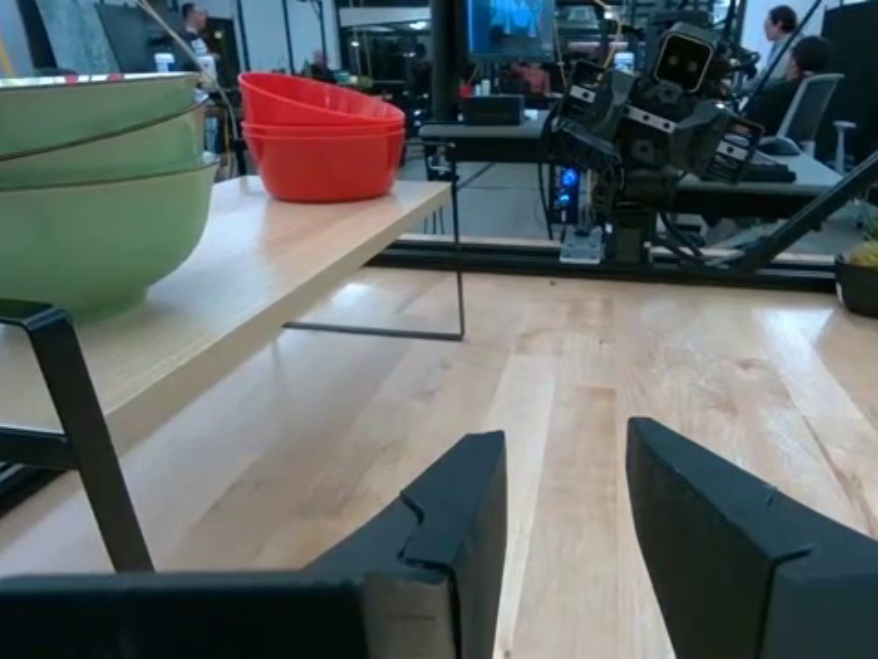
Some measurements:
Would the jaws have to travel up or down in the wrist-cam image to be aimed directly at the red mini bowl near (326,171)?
up
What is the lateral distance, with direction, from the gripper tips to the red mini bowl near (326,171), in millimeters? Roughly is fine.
134 millimetres left
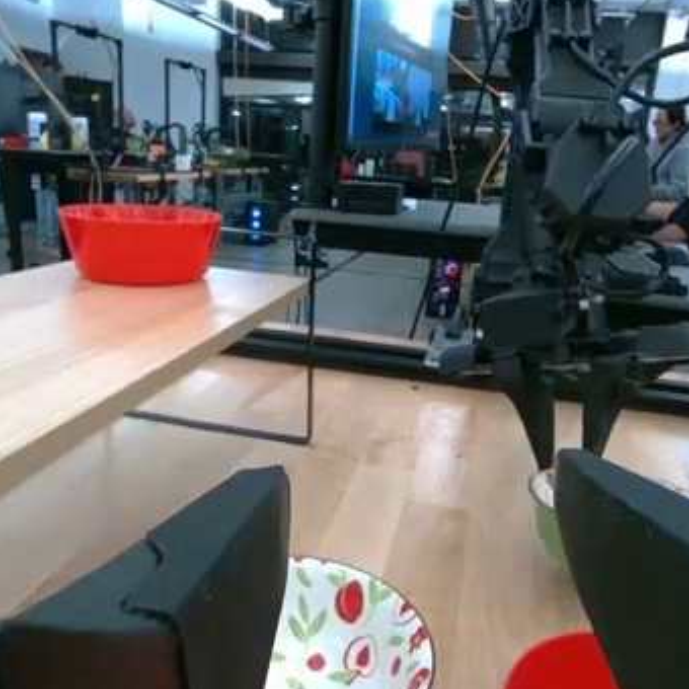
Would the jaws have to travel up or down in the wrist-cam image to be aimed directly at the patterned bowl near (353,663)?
down
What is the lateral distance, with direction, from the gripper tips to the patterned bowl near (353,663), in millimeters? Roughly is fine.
12 millimetres left
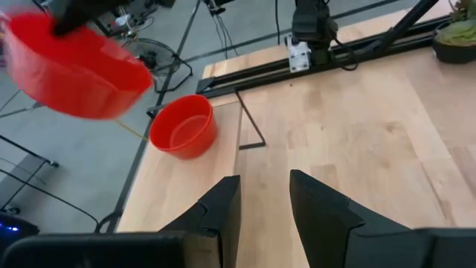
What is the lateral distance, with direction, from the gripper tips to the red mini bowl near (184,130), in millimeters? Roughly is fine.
114 millimetres left
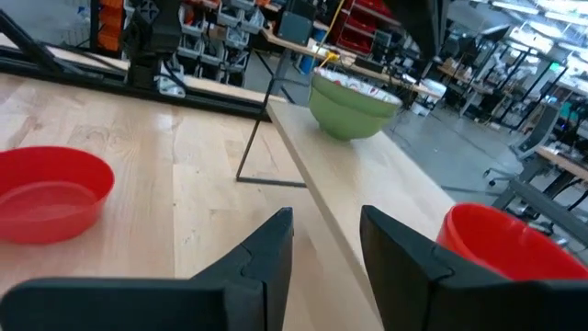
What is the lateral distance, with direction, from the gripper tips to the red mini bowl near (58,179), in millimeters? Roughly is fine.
295 millimetres left
